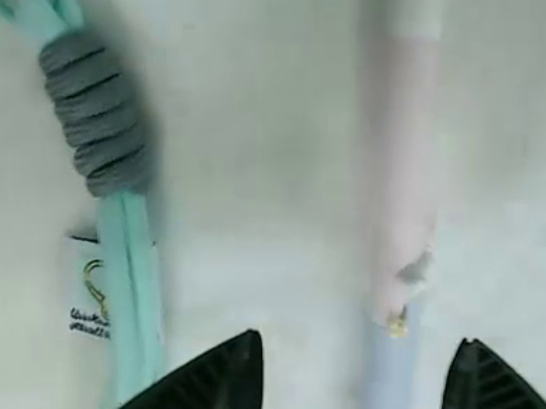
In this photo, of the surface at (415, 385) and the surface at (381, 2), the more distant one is the surface at (415, 385).
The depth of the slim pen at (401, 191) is 14.4 centimetres.
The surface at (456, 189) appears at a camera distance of 14.8 centimetres.
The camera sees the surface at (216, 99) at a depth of 14.7 centimetres.
